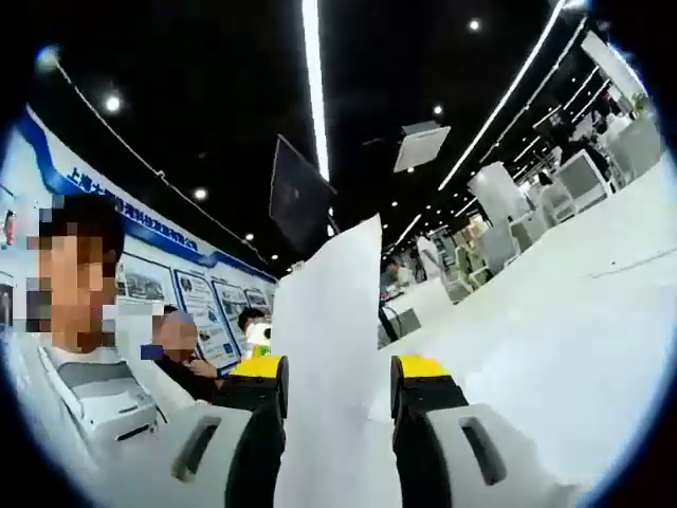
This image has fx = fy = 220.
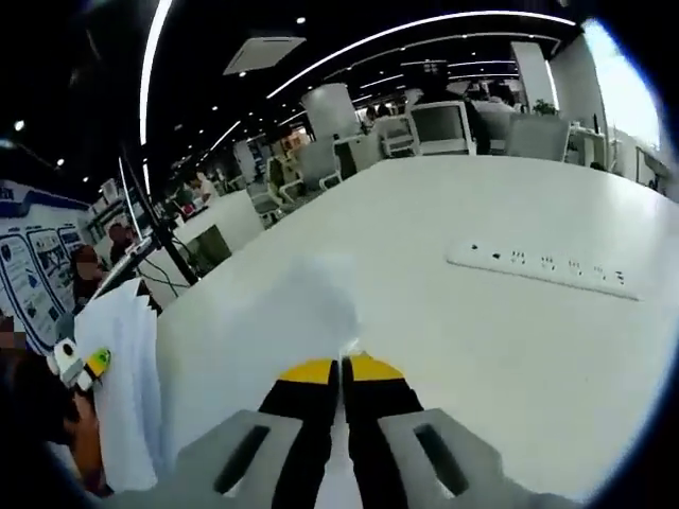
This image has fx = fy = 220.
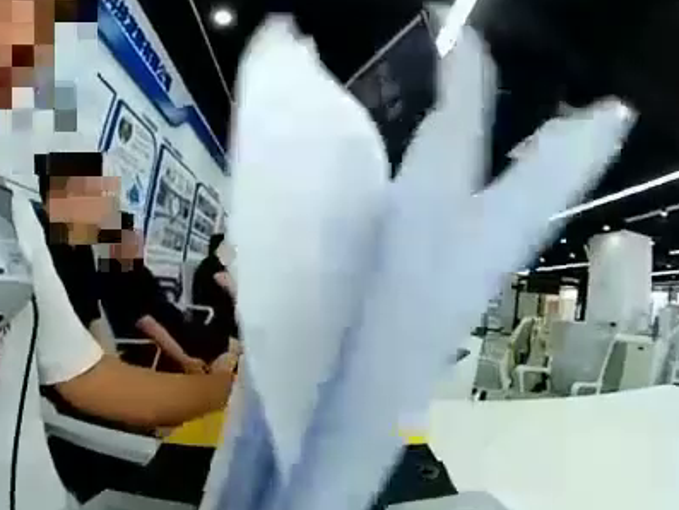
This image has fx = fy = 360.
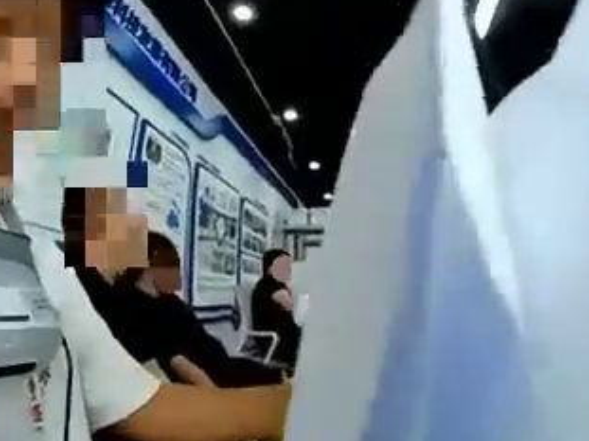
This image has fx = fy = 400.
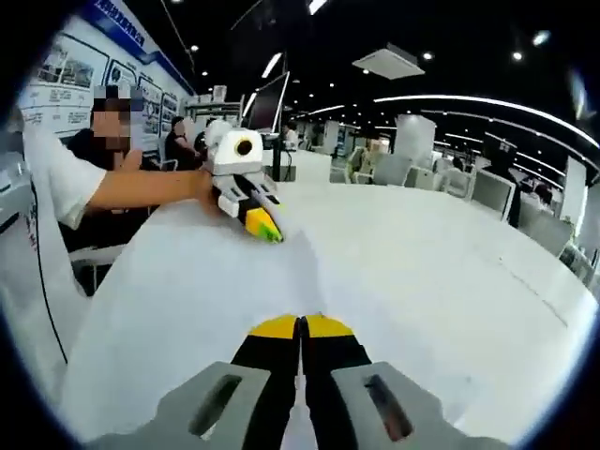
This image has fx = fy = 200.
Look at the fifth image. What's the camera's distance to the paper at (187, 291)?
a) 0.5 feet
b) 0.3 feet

a

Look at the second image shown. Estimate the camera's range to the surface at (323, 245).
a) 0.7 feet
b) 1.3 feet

b

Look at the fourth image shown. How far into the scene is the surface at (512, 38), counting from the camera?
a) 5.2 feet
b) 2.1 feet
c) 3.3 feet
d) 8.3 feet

d

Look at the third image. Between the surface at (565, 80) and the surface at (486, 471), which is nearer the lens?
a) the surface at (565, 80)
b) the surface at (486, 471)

b

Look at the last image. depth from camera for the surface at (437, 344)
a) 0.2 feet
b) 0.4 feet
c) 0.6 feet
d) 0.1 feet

b

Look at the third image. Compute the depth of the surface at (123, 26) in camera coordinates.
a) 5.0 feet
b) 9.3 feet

a

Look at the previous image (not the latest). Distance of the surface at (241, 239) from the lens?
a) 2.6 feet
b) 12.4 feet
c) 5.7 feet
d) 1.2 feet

b

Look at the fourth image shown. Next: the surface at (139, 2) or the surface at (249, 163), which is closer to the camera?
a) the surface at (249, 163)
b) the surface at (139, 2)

b

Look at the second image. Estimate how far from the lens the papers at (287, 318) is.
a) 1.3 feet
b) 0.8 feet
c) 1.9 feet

b

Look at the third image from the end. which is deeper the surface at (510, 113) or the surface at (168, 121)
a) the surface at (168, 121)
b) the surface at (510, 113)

b

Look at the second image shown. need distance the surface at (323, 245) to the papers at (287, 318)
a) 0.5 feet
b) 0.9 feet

a

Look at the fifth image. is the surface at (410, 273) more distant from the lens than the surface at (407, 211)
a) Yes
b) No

b

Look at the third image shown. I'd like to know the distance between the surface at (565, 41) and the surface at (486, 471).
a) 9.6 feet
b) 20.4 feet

a

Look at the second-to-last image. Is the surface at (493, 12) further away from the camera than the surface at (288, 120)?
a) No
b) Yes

a

